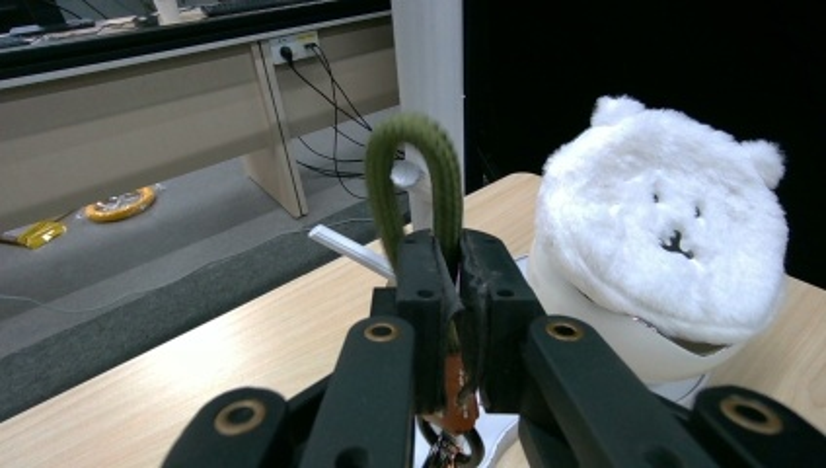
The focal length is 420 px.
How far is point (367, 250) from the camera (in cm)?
17.9
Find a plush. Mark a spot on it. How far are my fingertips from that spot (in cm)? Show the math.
Where the fingertips would meet: at (448, 262), depth ≈ 11.4 cm
Plush: at (663, 231), depth ≈ 23.1 cm
Forward = object depth - fingertip depth = 23.1 - 11.4 = 11.7 cm
Right of the fingertips ≈ 12.8 cm
Down from the fingertips ≈ -0.9 cm
Straight-line distance = √(forward² + right² + down²) = √(11.7² + 12.8² + (-0.9)²) = 17.4 cm
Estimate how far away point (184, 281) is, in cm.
143.9
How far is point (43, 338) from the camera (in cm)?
126.7
